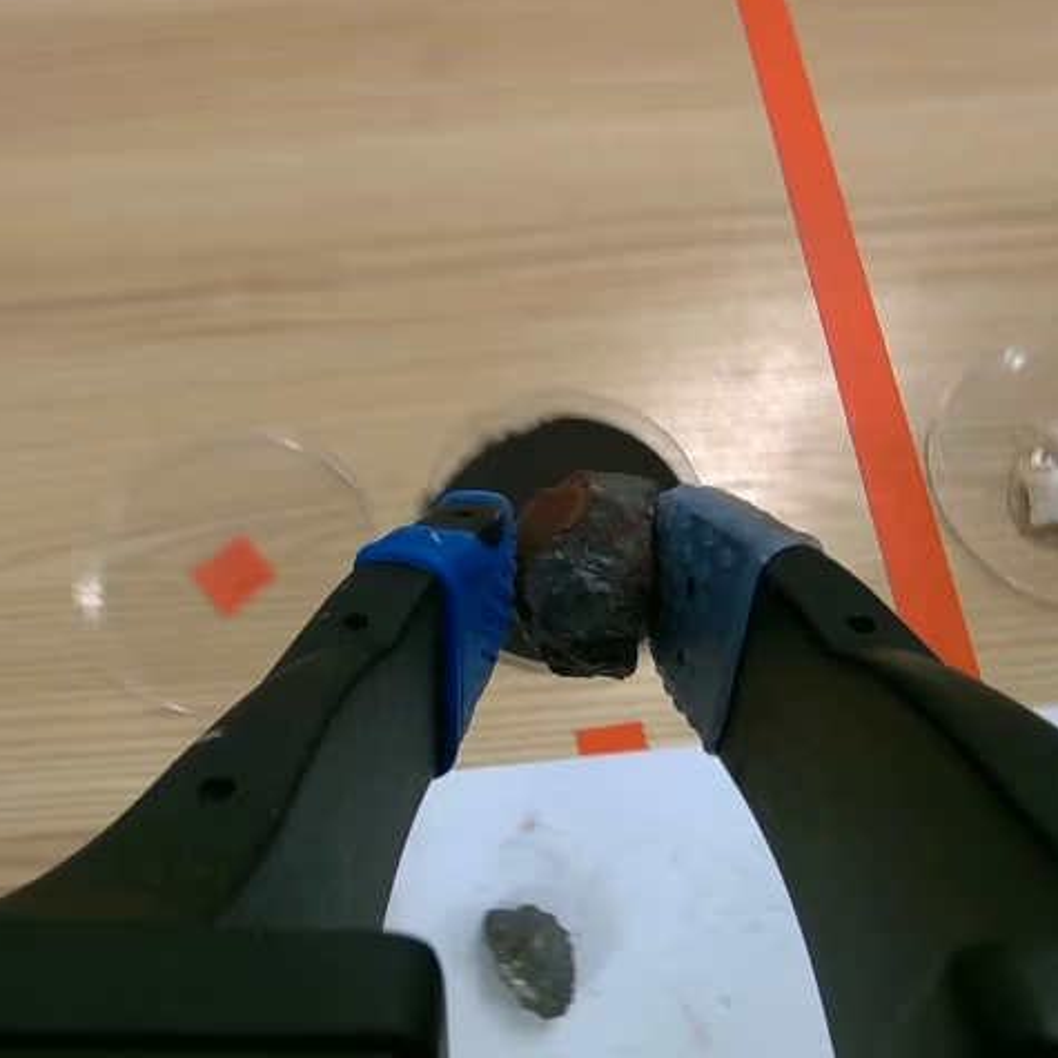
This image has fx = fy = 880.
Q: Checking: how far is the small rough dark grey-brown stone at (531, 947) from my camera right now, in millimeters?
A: The small rough dark grey-brown stone at (531, 947) appears at a camera distance of 214 millimeters.
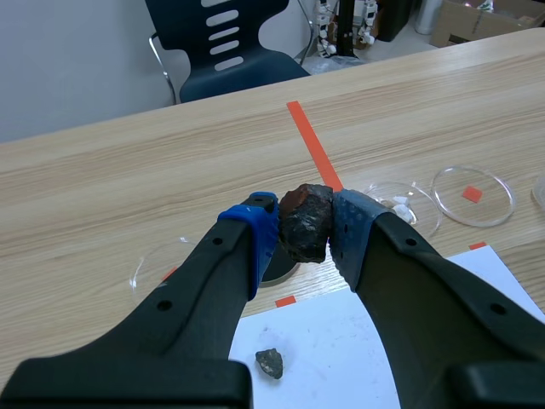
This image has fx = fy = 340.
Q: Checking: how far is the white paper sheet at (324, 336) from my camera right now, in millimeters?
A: The white paper sheet at (324, 336) appears at a camera distance of 312 millimeters.
